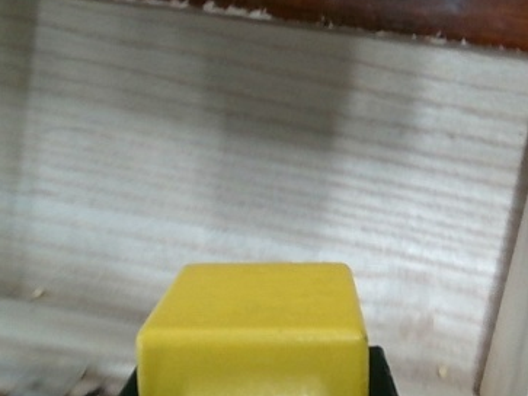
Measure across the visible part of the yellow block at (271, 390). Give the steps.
True span ≈ 5.0 cm
Opposite edges: (140, 390), (367, 390)
Apparent span = 367 − 140 = 227 px
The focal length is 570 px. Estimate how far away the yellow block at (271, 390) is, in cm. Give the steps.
Distance from the camera = focal length × true span / apparent span = 570 × 5.0 / 227 = 12.6 cm
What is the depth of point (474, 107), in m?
0.252
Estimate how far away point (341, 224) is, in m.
0.261
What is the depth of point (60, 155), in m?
0.266
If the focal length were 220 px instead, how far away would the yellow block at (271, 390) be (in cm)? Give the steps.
Distance from the camera = focal length × true span / apparent span = 220 × 5.0 / 227 = 4.8 cm
